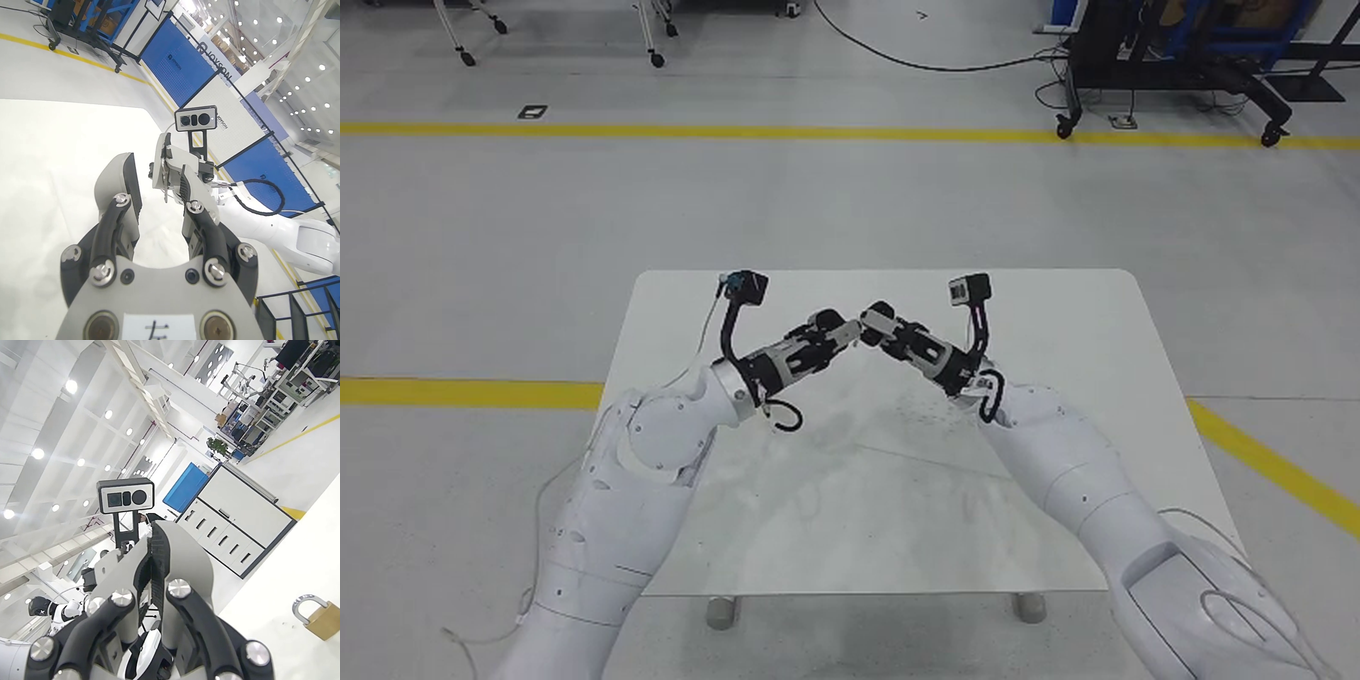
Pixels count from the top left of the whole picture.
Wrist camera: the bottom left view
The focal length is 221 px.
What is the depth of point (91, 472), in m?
5.624
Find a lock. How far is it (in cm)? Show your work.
Location: (322, 619)
Opposite edges: (307, 629), (328, 601)
Apparent size = √((328 − 307)² + (629 − 601)²) = 35 px
Actual size ≈ 4.4 cm
Distance from the camera = focal length × actual size ÷ apparent size = 221 × 4.4 ÷ 35 = 27.8 cm
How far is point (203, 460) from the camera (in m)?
6.328
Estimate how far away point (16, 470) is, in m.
3.631
